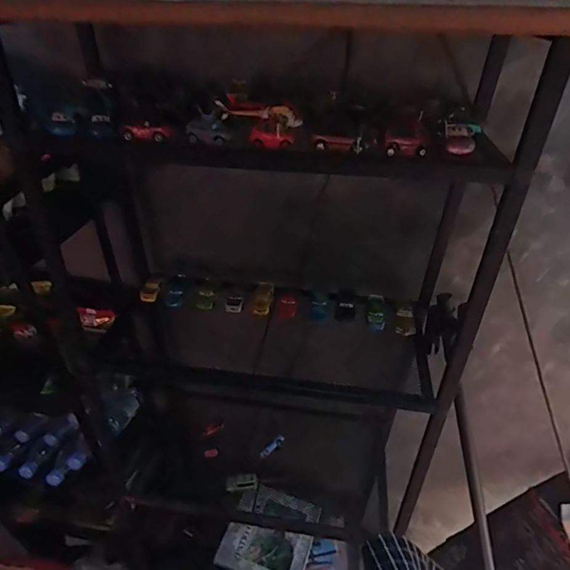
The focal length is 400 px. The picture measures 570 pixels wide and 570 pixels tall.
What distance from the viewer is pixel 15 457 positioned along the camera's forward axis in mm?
882

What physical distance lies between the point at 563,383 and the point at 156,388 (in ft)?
3.174

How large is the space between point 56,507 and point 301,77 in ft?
4.046

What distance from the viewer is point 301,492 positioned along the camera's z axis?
3.945 feet

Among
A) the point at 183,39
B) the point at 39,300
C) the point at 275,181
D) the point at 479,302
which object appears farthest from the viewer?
the point at 39,300

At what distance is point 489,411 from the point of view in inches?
38.75

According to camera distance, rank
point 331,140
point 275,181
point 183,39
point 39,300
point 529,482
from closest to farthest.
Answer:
point 331,140, point 183,39, point 275,181, point 39,300, point 529,482

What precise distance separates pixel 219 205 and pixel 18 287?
492 millimetres

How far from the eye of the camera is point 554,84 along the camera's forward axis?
14.67 inches

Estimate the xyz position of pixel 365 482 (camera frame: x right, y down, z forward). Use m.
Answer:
(0.227, 0.557, 1.139)

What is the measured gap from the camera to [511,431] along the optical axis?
1015mm

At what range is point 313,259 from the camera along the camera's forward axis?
0.777 m

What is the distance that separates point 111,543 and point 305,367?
834 mm

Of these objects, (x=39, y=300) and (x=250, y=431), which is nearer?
(x=39, y=300)

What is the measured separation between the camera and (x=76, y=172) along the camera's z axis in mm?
668

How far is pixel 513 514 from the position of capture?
1097 mm

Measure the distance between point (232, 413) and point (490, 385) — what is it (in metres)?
0.657

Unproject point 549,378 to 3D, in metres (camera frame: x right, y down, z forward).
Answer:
(0.562, 0.200, 0.858)

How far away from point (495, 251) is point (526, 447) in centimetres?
82.9

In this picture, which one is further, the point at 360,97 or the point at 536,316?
the point at 536,316

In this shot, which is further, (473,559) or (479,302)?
(473,559)

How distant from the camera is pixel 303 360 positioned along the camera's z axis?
3.157 feet

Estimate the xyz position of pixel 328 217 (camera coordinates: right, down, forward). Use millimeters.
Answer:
(77, -120, 720)
